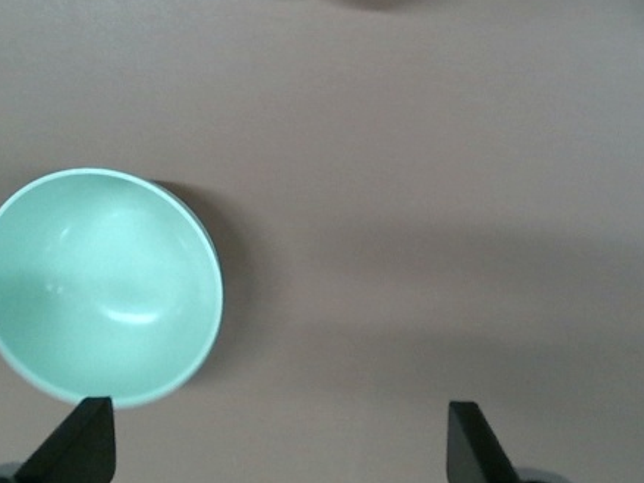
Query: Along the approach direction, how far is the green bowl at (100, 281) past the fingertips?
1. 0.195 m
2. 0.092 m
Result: 1
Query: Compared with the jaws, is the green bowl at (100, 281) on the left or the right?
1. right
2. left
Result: 2
